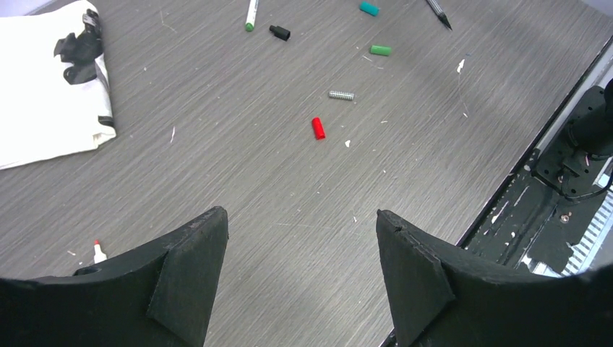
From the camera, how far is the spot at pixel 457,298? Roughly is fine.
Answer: approximately 0.07 meters
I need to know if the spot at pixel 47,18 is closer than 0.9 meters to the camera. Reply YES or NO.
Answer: YES
